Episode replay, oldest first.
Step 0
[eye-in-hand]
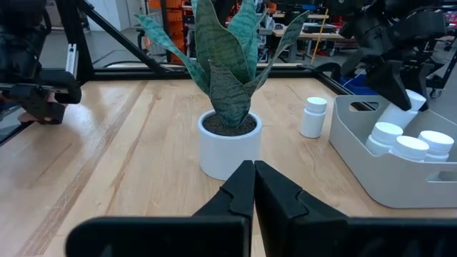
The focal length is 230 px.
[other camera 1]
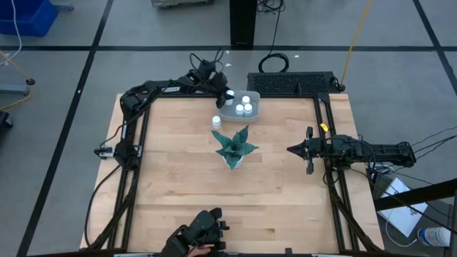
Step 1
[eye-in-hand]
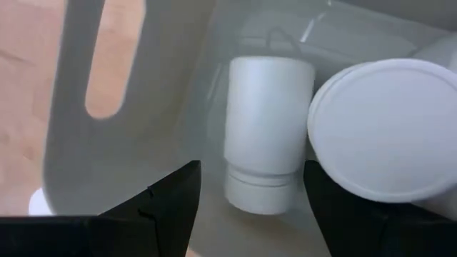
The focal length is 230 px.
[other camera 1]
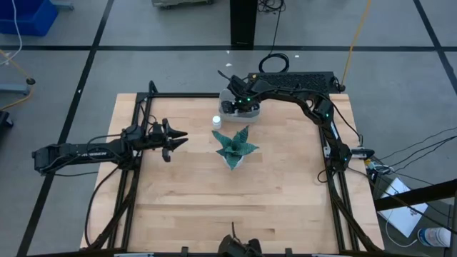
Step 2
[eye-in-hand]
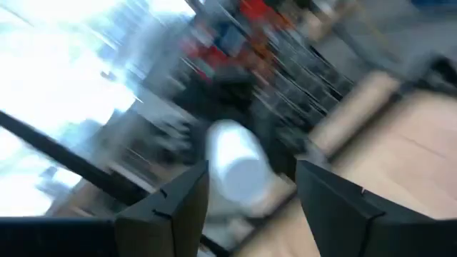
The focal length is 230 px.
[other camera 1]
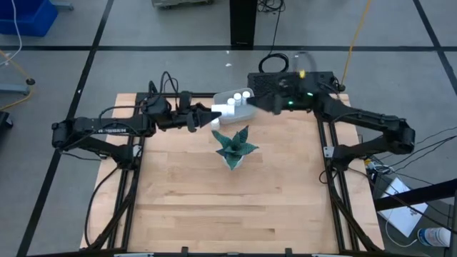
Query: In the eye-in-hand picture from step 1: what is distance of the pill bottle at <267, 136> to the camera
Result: 3.5 in
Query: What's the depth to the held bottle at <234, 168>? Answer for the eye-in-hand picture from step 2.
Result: 5.9 in
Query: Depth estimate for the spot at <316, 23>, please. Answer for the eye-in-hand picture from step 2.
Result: 76.0 in
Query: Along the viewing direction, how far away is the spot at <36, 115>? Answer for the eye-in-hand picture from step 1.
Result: 8.5 in
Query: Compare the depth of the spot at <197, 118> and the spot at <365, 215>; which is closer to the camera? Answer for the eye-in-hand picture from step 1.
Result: the spot at <365, 215>
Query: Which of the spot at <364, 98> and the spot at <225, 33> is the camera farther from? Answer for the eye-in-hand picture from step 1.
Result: the spot at <225, 33>
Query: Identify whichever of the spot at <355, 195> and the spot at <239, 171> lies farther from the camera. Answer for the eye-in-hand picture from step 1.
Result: the spot at <239, 171>
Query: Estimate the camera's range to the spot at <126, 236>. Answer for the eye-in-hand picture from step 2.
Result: 1.5 in
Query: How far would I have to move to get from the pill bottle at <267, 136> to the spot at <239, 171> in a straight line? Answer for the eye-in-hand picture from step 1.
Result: 0.8 in
